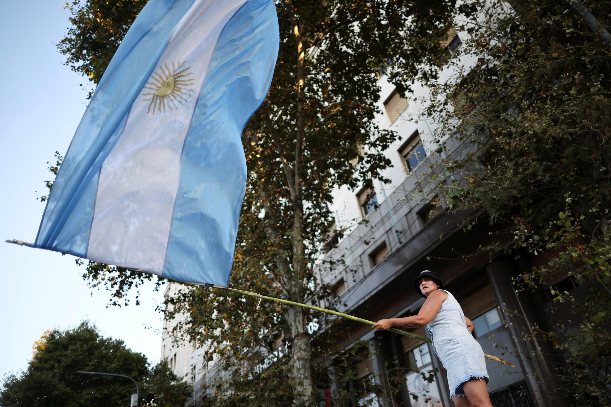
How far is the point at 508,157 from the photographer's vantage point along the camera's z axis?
7.85m

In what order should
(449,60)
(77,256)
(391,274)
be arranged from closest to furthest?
(77,256) → (449,60) → (391,274)

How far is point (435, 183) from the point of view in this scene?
12.8 metres

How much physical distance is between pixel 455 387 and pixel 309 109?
9910mm

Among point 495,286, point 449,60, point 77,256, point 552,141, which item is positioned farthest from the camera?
point 495,286

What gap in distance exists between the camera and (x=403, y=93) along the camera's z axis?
13.7m

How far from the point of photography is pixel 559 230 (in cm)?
623

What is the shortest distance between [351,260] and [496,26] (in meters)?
10.3

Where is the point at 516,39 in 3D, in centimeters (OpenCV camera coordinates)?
(353, -273, 811)

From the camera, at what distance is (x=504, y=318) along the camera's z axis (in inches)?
433

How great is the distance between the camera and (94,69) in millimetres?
12672

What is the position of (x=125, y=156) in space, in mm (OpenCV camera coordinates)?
(-1817, -476, 5031)

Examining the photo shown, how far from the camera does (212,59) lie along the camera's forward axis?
530 cm

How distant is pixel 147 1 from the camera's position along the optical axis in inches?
482

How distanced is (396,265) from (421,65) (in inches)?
252

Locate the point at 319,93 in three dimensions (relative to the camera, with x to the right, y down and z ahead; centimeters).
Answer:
(43, -335, 1497)

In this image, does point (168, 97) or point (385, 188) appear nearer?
point (168, 97)

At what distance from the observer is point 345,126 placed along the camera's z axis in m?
13.7

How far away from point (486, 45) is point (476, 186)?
2.45 metres

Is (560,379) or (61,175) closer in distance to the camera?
(61,175)

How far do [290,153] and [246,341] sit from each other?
542cm

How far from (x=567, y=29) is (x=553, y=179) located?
7.55 ft

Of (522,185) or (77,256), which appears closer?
(77,256)
